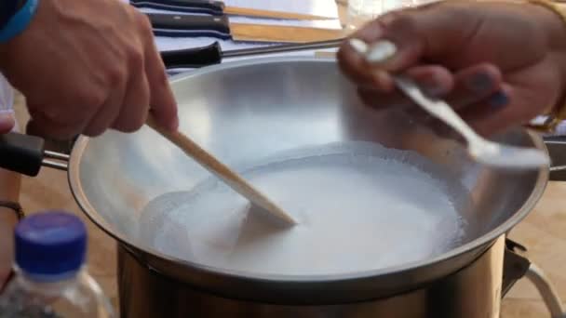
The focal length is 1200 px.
Query: Which has the larger depth value, the blue bottle cap or the stainless steel wok near (274, 128)?
Result: The stainless steel wok
Query: Tell me the distance between the camera and the wooden spoon.
Result: ~28.9 inches
Query: Estimate, in the real 3D scene, the distance from the spot at (439, 172) to the wooden spoon near (222, 172).
Result: ~6.8 inches
Query: What depth would a depth sensor at the camera report for the spot at (564, 245)?
Result: ~35.4 inches
Query: How far does the camera sit from the spot at (549, 202)?
Result: ~37.4 inches
Query: Depth of the spot at (439, 172) from the viewer?
Result: ~32.6 inches
